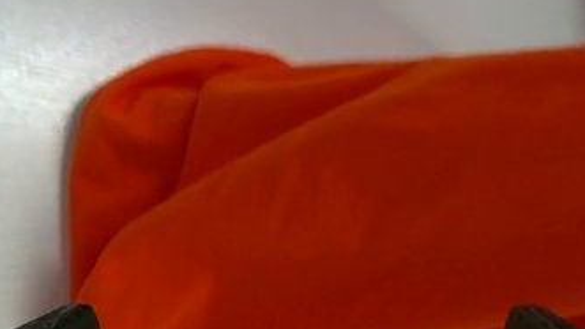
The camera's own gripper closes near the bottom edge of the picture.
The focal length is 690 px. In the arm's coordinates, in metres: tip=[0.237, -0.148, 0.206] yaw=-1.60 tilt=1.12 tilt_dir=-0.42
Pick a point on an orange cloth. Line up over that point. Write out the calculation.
Orange cloth: pixel (304, 239)
Going straight down, the gripper lands at: (28, 312)
Offset right in the image ~ 0.066 m
Offset up in the image ~ 0.028 m
Image right, in the arm's axes = (cos(yaw), sin(yaw)) = (cos(-1.60), sin(-1.60)) = (-0.029, -1.000)
Image up, in the arm's axes = (-sin(yaw), cos(yaw)) = (1.000, -0.029)
Move = offset right * image right + offset up * image up = 0.066 * (-0.029, -1.000) + 0.028 * (1.000, -0.029) = (0.026, -0.067) m
Goal = tip + move = (0.237, -0.148) + (0.026, -0.067) = (0.263, -0.215) m
Distance to move = sqrt(0.026**2 + (-0.067)**2) = 0.072 m
Lined up before moving (within 0.02 m)? 0.072 >= 0.02, so no
